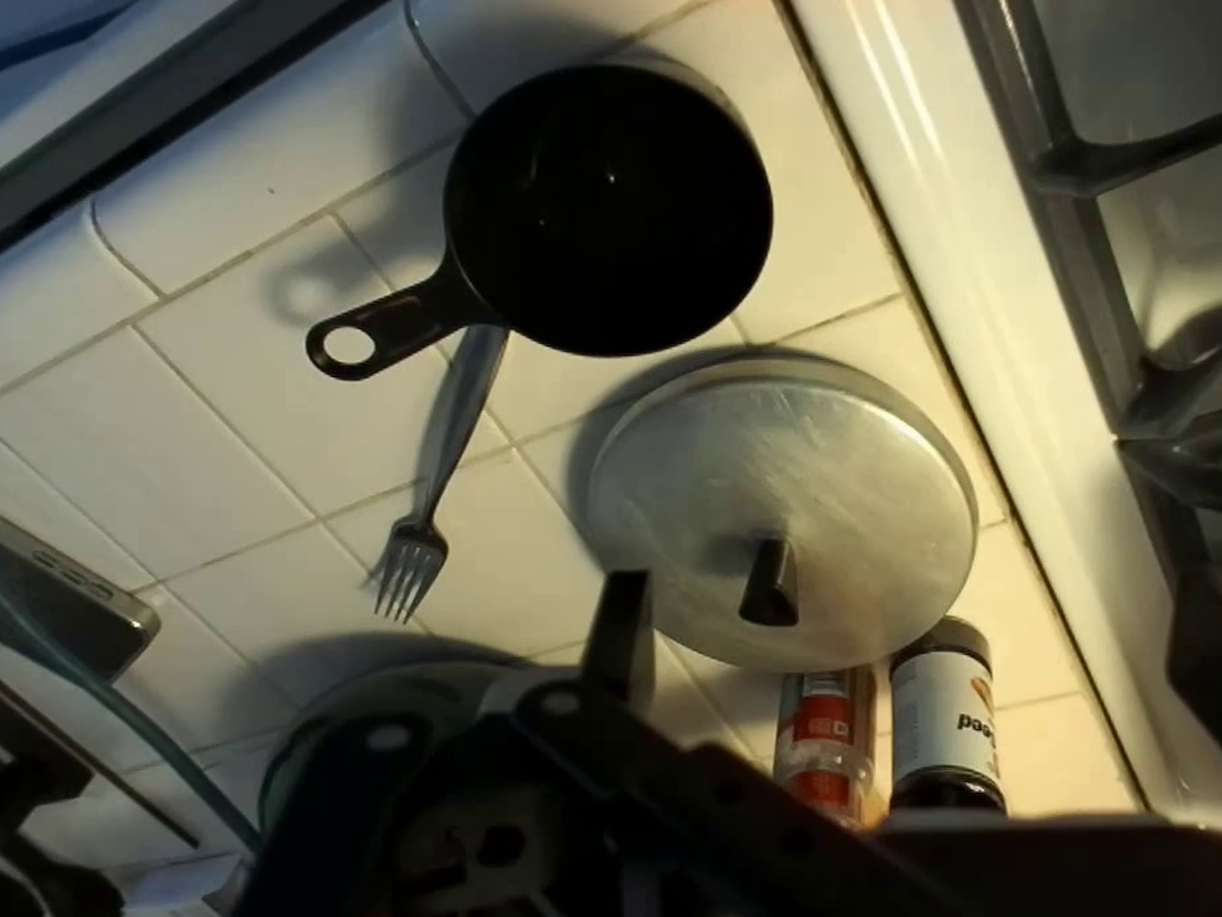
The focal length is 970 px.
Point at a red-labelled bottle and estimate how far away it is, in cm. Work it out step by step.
Location: (825, 741)
Edges: (776, 738), (875, 746)
Size in the image = sqrt((875 - 776)^2 + (746 - 738)^2) = 99 px
Actual size: about 4.3 cm
Distance = focal length * actual size / size in the image = 970 * 4.3 / 99 = 42.1 cm
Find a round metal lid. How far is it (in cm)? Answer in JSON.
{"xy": [798, 462], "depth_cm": 35.3}
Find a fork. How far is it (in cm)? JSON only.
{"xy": [441, 490], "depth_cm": 40.9}
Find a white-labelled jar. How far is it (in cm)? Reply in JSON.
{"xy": [944, 720], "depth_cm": 39.2}
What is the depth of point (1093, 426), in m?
0.370
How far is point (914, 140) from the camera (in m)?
0.309
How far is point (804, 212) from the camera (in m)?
0.325
